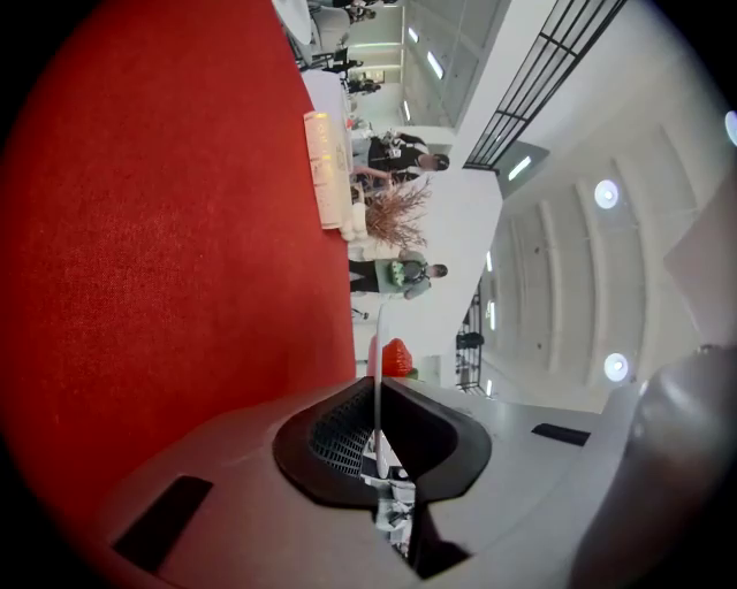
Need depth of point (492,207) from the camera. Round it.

Around 3.15 metres.

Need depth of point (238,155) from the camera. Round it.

Around 0.11 metres.

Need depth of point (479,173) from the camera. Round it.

Around 3.14 metres.

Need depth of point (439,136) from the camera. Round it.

Around 2.35 metres.

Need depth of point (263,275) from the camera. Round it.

Around 0.16 metres.

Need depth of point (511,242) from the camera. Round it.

Around 5.43 metres.

